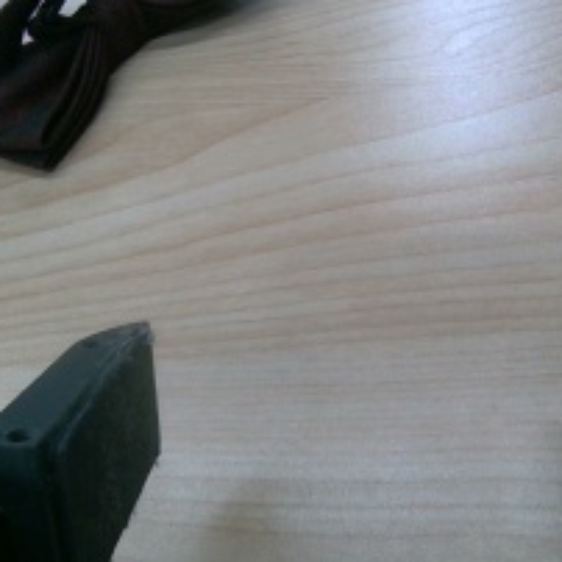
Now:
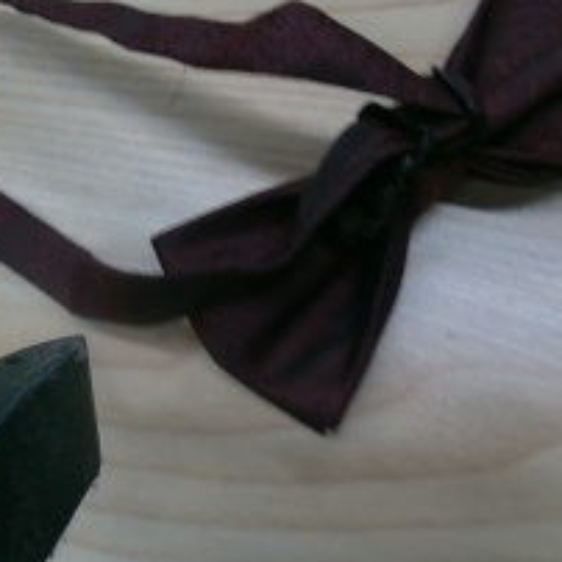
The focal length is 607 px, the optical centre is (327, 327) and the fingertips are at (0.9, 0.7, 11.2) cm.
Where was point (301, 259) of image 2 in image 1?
[27, 55]
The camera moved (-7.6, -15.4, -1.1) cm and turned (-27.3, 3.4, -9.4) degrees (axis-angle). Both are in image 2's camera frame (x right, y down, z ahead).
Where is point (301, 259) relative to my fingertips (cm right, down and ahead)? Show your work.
Same point in image 1: (27, 55)
Lens distortion: small
With the camera's turn undone = (27, 55) rotated by (27.3, -3.4, 9.4) degrees = (-81, -553)
Disparity in y = -553 - 259 = -812 px
Pixels from centre = -553 - 327 = -880 px
Depth = (focal length * move down - pixels from centre * move ahead) / disparity = (607 * (-15.4) - (-880) * (-1.1)) / (-812) = (-9347.8 - 968) / (-812) = -10315.8 / (-812) = 12.7 cm
Right of the camera = (x - centre x) * depth / focal length = (301 - 327) * 12.7 / 607 = -0.5 cm
Down from the camera = (y - centre y) * depth / focal length = (259 - 327) * 12.7 / 607 = -1.4 cm
Offset = (right, down, depth) - fingertips = (-0.5, -1.4, 12.7) - (0.9, 0.7, 11.2) = (-1.4, -2.1, 1.5) cm
Between the fingers? no
